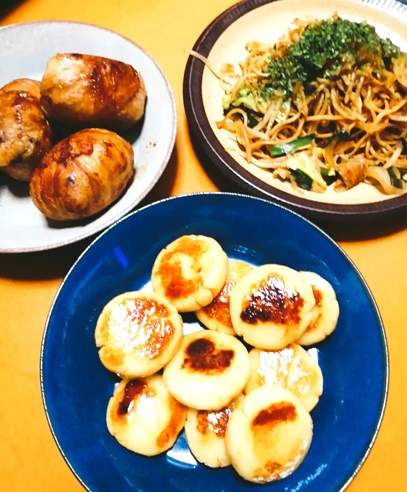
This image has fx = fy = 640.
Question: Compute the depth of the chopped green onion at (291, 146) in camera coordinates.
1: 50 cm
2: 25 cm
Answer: 1

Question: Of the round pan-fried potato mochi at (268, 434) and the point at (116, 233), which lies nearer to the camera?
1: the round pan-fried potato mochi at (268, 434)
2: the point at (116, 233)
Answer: 1

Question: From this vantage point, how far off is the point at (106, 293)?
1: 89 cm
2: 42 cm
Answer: 2

